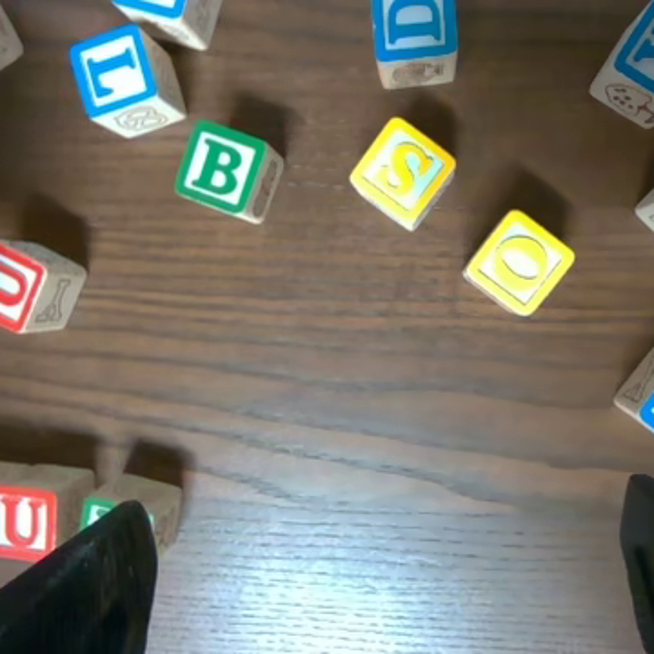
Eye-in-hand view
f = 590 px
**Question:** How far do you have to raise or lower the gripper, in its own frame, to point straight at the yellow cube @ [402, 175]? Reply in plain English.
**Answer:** It's 3.0 cm up.

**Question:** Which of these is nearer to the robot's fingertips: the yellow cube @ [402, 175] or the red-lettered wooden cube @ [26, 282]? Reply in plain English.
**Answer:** The yellow cube, it's closer.

